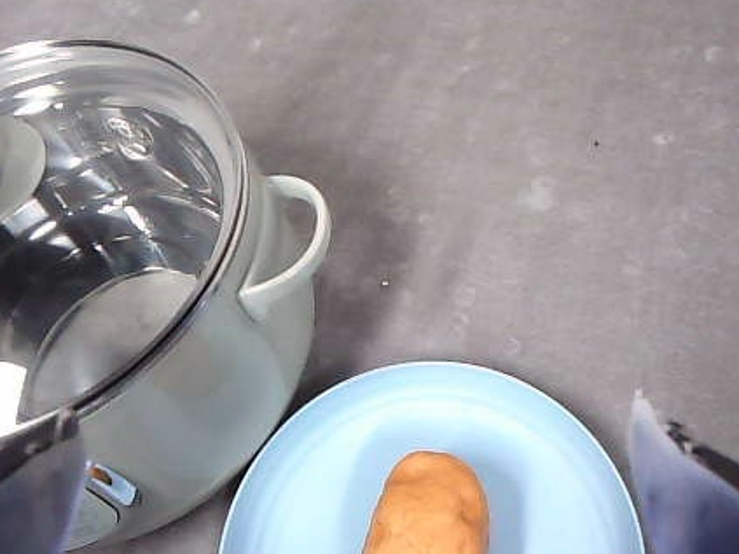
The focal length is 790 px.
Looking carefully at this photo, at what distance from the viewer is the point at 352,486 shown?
0.412 m

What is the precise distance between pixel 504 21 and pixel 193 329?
386 mm

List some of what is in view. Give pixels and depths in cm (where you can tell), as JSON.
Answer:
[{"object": "pale-green steamer", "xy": [210, 373], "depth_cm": 35.9}, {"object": "glass lid", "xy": [105, 215]}, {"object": "brown potato", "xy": [423, 551], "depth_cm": 33.5}]

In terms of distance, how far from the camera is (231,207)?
37.3 cm

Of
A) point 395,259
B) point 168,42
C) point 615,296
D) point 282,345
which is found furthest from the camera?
point 168,42

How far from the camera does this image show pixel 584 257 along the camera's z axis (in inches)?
18.55

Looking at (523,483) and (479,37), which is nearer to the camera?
(523,483)

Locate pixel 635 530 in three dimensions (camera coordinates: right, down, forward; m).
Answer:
(0.121, 0.116, 0.362)

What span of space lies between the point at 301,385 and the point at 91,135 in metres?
0.190

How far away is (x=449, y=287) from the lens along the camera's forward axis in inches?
18.87

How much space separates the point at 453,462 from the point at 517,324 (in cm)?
11.6

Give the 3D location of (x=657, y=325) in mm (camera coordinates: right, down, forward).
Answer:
(159, 27, 436)

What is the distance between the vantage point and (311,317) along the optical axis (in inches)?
17.37

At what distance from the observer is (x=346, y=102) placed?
23.24 inches

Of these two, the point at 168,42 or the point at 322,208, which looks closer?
the point at 322,208

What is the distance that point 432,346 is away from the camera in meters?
0.459

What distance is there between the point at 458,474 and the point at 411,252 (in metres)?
0.175

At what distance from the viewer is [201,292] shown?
1.121ft
